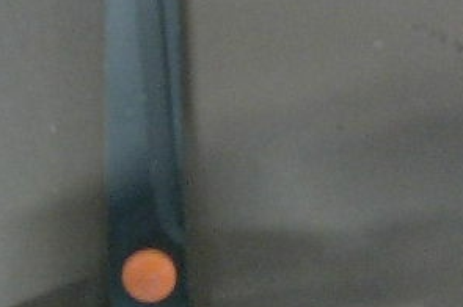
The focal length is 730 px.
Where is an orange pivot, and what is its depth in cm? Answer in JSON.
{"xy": [149, 274], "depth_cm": 13.4}
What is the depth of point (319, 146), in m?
0.135
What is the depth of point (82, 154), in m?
0.136
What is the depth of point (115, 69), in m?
0.129
